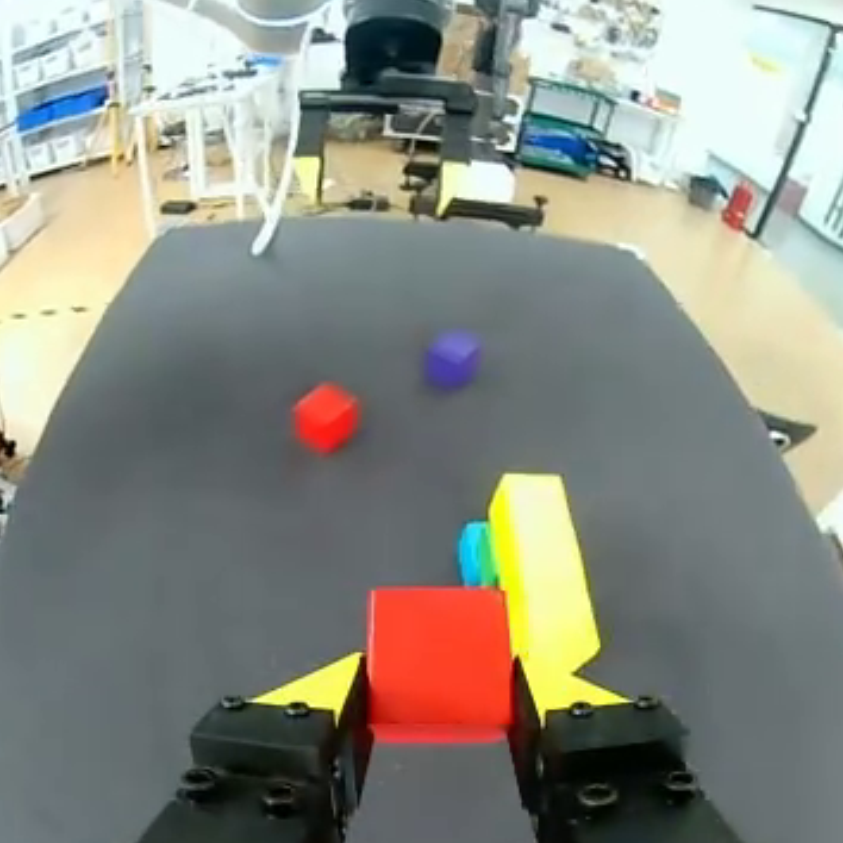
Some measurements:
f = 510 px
The breadth of the red cube at (x=329, y=410) is about 2 inches.
The camera is separated from the small purple cube at (x=456, y=351) by 15 inches.
Relative to the camera, the red cube at (x=329, y=410) sits at a depth of 13 inches.
